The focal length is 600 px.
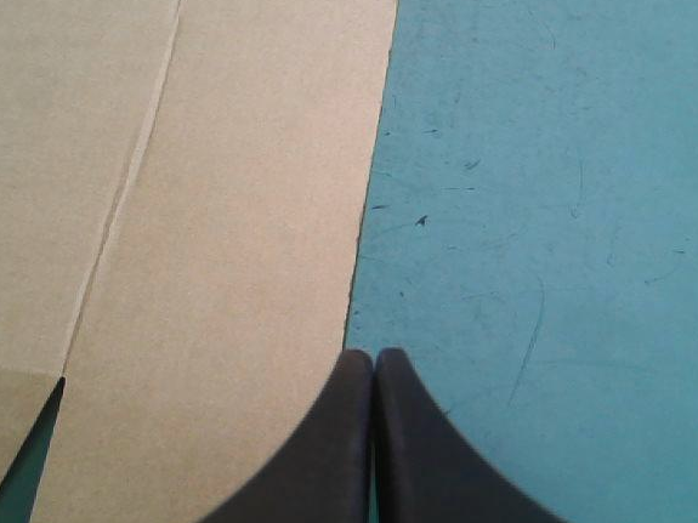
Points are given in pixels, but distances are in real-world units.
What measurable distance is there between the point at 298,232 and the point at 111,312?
79 millimetres

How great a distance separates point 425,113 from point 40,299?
0.17m

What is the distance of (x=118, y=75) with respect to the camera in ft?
0.88

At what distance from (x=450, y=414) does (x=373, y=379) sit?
5.09 inches

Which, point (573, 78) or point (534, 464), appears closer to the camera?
point (534, 464)

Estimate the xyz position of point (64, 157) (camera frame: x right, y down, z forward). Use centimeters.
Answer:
(-12.1, -4.5, 25.8)

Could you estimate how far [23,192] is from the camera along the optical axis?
254 mm

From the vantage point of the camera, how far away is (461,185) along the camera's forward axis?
25.0 centimetres

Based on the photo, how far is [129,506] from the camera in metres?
0.22

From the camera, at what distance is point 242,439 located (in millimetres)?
223

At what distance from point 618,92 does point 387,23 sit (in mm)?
107

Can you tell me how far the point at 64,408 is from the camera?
0.751 feet

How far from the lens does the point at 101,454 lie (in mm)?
224

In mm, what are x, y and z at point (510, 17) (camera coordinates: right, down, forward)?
(74, -112, 272)

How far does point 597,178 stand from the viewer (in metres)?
0.25

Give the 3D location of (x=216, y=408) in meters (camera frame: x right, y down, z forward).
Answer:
(-0.049, 0.054, 0.227)

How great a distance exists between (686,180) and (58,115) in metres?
0.27

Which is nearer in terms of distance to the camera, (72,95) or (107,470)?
(107,470)

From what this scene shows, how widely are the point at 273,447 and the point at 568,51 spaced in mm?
210

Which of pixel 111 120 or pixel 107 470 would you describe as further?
pixel 111 120

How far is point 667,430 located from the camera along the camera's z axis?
22.0 centimetres
